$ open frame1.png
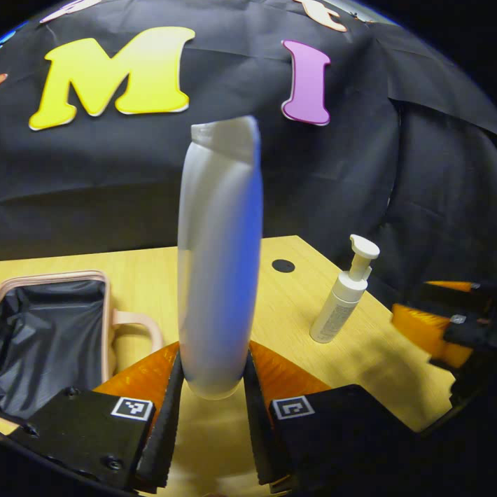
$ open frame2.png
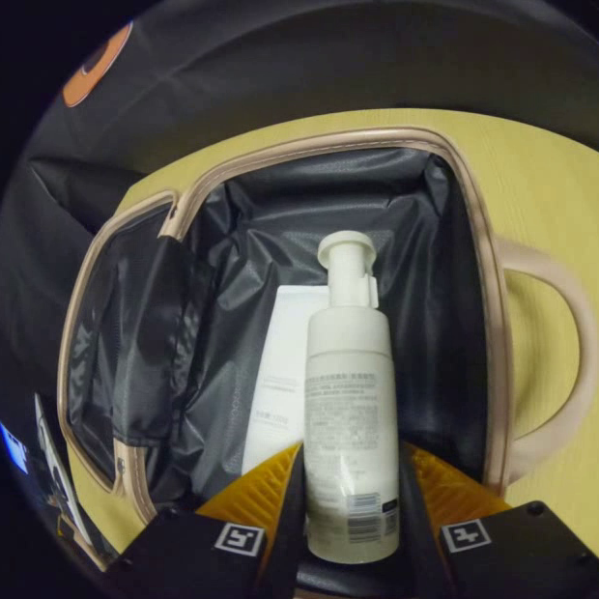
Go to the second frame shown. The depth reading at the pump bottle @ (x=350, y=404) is 5 inches.
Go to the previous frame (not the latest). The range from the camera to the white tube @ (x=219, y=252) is 3 inches.
